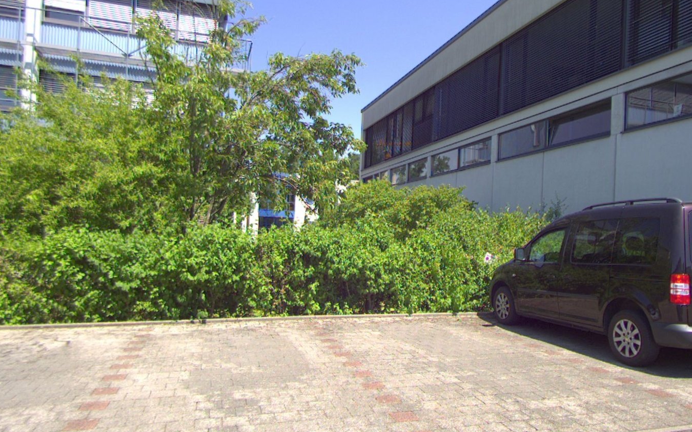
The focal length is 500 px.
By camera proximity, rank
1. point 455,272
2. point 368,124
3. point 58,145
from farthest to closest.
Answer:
1. point 368,124
2. point 455,272
3. point 58,145

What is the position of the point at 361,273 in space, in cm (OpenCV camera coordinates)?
(27, 94, 860)

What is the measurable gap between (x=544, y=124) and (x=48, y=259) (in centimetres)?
1309

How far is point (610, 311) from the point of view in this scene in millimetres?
5919

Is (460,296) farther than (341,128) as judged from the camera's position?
No

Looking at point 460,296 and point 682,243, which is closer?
point 682,243

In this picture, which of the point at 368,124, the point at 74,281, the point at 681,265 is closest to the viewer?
the point at 681,265

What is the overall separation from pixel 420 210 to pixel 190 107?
11.1 m

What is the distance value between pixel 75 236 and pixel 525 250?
6.74 meters

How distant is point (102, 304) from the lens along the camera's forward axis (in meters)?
7.80

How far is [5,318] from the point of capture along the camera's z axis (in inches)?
290

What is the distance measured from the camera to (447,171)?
69.1 ft

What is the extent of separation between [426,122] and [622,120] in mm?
12464

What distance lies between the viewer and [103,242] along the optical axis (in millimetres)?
7931

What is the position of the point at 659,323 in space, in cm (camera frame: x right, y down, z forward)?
(335, 110, 522)

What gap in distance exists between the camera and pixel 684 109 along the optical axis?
1026 cm

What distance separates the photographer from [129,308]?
25.8 ft

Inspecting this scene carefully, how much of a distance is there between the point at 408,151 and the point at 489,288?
1745cm

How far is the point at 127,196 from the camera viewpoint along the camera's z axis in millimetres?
8344

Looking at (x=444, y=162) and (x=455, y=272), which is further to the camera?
(x=444, y=162)

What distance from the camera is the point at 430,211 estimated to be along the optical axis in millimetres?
15867

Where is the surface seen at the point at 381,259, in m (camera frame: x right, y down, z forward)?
(0.61, 0.73, 8.70)

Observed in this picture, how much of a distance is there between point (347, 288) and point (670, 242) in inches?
209
